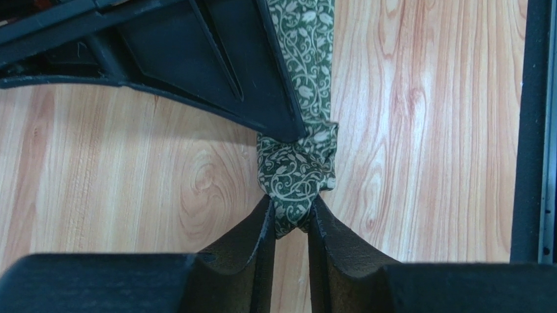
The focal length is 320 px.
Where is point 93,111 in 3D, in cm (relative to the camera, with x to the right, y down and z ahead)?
(-10.4, -2.5, 18.5)

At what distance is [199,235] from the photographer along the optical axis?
6.83 inches

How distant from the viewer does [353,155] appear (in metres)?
0.170

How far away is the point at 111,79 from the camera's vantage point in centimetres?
12.1

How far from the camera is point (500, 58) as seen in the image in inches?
6.61

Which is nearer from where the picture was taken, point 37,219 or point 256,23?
point 256,23

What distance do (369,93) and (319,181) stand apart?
0.066m

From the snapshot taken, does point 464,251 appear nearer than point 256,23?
No

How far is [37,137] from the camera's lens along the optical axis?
0.186 meters

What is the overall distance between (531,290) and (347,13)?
175 mm

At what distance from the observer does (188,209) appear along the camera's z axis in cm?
17.5

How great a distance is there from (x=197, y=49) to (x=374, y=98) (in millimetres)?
96

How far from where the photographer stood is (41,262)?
0.035 metres

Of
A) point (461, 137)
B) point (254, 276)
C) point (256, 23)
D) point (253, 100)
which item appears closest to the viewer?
point (254, 276)

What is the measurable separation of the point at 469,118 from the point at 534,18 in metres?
0.068

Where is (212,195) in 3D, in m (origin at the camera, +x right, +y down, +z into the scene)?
(-0.035, 0.021, 0.175)

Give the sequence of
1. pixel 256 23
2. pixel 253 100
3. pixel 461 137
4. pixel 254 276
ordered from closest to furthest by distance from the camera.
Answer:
pixel 254 276
pixel 256 23
pixel 253 100
pixel 461 137

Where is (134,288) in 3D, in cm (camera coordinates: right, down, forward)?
(-1.4, 1.3, 3.3)

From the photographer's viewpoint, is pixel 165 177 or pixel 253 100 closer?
pixel 253 100

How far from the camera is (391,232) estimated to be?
6.49 inches

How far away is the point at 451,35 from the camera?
171mm

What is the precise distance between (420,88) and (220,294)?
16.2 centimetres
